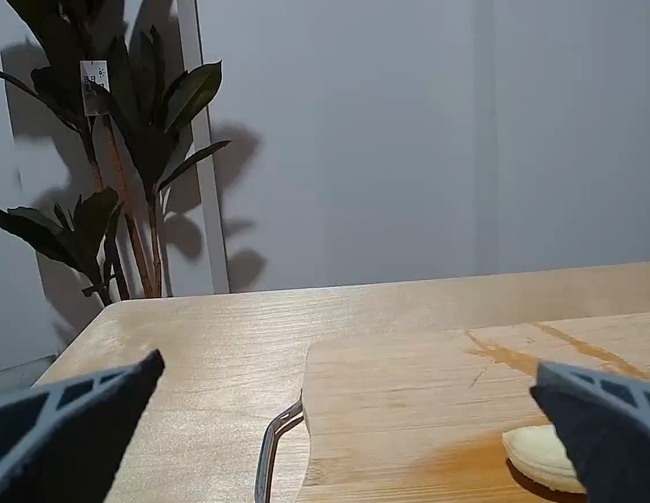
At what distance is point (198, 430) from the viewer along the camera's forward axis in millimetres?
365

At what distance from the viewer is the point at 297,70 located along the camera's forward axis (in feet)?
5.223

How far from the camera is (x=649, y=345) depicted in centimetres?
37.4

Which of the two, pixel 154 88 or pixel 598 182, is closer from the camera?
pixel 154 88

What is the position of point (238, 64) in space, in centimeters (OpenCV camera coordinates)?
(-25.5, -54.0, 159.2)

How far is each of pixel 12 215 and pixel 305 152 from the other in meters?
0.799

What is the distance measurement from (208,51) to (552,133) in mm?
996

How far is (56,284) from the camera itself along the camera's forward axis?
160.6cm

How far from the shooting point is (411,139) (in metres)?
1.640

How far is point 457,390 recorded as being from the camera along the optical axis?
1.153 feet

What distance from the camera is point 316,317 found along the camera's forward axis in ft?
1.682

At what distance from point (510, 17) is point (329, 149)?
62.7 centimetres

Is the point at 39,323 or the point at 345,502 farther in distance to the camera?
the point at 39,323

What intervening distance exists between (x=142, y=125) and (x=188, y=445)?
1.141 metres

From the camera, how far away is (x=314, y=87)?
63.17 inches

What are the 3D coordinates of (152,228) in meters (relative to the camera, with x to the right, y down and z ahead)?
(-0.451, -0.056, 1.467)

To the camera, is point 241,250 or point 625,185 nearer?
point 625,185
